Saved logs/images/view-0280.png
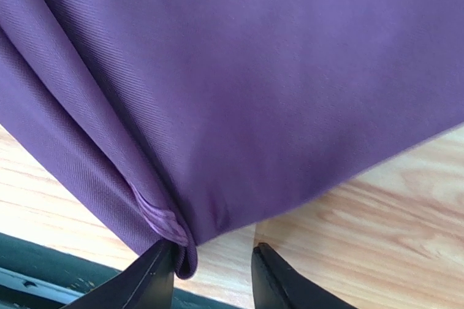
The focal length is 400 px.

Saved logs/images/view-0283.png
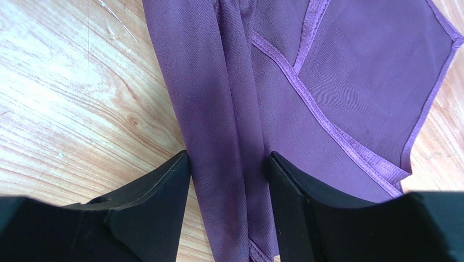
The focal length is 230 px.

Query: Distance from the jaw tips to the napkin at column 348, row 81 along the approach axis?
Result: The napkin at column 348, row 81 is 7.2 cm ahead.
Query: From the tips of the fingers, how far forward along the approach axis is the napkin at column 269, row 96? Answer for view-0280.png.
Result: I'd say 2.0 cm.
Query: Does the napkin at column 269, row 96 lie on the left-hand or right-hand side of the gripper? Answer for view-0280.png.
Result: Easy: right.
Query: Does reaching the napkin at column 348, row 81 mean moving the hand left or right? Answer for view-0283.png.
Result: Right for the napkin at column 348, row 81.
